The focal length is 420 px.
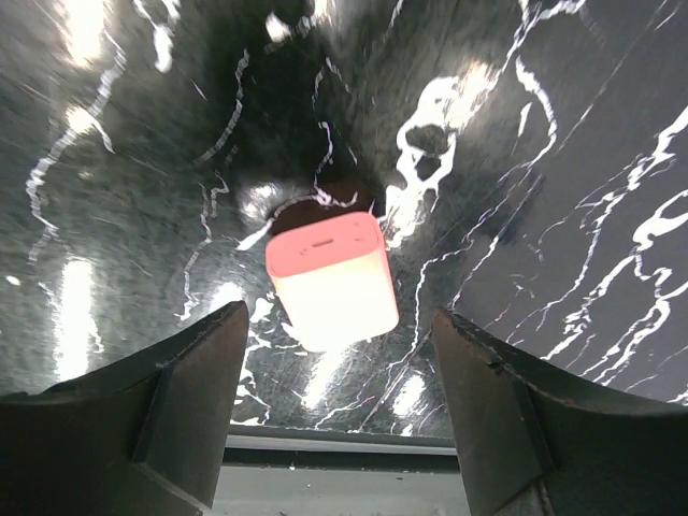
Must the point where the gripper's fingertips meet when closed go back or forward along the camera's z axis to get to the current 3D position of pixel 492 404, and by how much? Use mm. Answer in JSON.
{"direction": "back", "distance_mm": 58}

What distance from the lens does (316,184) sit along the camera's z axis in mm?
152

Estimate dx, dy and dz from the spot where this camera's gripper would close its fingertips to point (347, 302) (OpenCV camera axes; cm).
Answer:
(0.3, -0.5, 0.2)

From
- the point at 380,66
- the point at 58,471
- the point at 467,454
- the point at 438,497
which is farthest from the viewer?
the point at 438,497

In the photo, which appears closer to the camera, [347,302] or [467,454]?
[467,454]

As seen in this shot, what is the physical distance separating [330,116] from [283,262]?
5.1 cm

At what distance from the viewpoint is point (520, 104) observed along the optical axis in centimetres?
14.7

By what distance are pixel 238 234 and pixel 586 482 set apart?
132 millimetres

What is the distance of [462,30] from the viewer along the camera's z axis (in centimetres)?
12.8

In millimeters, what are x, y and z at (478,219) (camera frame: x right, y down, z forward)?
(56, -18, 175)

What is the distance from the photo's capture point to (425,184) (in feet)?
0.524

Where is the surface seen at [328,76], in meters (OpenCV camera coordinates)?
(-0.005, -0.058, 0.130)

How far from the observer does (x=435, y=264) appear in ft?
0.610

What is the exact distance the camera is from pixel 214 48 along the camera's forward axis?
0.120m

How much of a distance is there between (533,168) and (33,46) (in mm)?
168

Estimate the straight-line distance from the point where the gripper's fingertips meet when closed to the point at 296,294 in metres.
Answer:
0.018

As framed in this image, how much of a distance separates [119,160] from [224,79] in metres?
0.044

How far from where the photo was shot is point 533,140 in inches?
6.14

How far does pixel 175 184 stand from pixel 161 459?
9.4 cm

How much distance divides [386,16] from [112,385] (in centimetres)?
11.9

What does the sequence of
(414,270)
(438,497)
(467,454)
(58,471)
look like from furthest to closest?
(438,497) > (414,270) > (467,454) > (58,471)

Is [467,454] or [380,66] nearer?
[467,454]

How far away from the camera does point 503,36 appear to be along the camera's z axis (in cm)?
13.1

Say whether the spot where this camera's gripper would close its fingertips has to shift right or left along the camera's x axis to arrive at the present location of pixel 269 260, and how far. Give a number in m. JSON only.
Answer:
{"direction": "left", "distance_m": 0.025}

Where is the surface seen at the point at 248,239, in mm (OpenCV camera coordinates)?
(-37, -9, 161)

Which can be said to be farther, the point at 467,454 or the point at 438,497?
the point at 438,497

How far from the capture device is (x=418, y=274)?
0.188 m
